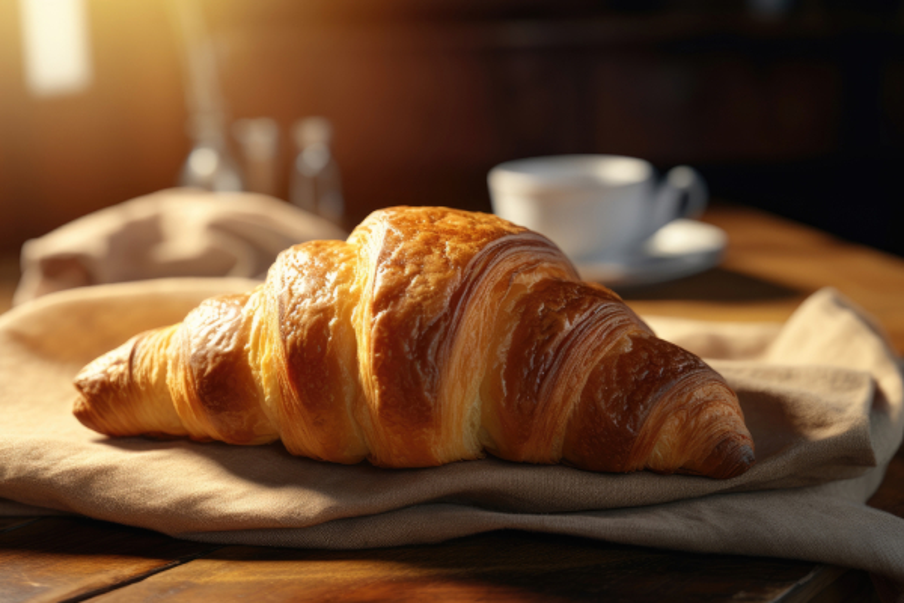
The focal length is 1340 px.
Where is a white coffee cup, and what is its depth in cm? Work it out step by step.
Position in the image: (594, 199)
Opposite edges: (490, 195), (705, 204)
Size in pixels = sqrt((705 - 490)**2 + (204 - 195)**2) = 215 px
True size ~ 10.0 cm
Distance = focal length * true size / size in pixels = 1340 * 10.0 / 215 = 62.3 cm
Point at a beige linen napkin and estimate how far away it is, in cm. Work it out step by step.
Position in the image: (167, 240)
Opposite edges: (23, 261), (342, 231)
Size in pixels = sqrt((342 - 23)**2 + (261 - 231)**2) = 320 px
True size ~ 14.7 cm
Distance = focal length * true size / size in pixels = 1340 * 14.7 / 320 = 61.6 cm
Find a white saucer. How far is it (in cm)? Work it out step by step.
Position in the image: (660, 257)
Opposite edges: (580, 276), (726, 238)
Size in pixels = sqrt((726 - 580)**2 + (276 - 238)**2) = 151 px
True size ~ 7.0 cm
Distance = focal length * true size / size in pixels = 1340 * 7.0 / 151 = 62.1 cm
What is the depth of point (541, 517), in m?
0.396
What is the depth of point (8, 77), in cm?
85.7
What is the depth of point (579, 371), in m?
0.406
